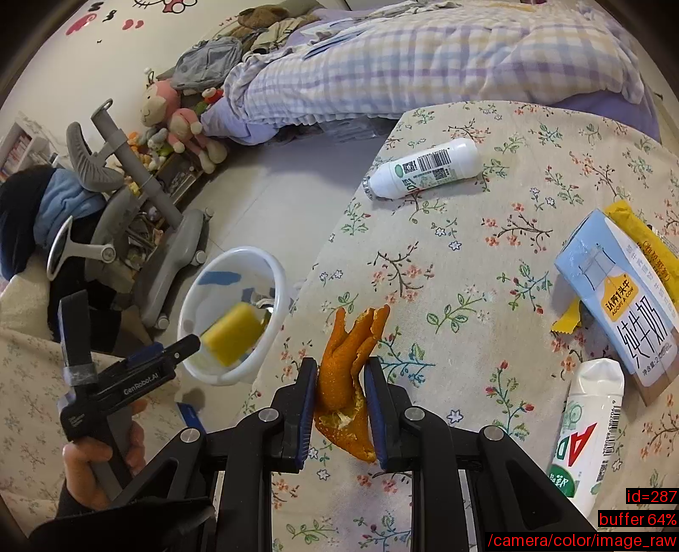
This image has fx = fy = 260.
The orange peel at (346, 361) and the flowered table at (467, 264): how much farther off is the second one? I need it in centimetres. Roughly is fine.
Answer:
7 centimeters more distance.
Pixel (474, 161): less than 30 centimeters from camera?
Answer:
Yes
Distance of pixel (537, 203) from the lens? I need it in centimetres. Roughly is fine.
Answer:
The depth is 17 centimeters.
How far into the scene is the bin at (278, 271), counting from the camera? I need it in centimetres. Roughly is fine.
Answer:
That's 29 centimeters.
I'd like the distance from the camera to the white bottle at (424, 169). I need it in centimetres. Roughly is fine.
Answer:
20 centimeters.
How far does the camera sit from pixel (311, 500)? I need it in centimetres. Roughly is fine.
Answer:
It's 15 centimeters away.
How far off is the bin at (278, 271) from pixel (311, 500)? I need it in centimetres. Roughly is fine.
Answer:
Straight line: 23 centimeters.
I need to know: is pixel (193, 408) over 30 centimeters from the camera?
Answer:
Yes
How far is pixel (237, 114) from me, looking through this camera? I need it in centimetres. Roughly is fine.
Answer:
Somewhere near 76 centimeters.
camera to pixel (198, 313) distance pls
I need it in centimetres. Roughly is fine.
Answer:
Around 36 centimeters.
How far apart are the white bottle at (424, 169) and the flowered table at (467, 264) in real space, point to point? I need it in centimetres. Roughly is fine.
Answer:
9 centimeters or so.
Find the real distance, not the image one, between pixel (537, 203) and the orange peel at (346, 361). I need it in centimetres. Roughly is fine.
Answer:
They're about 21 centimeters apart.
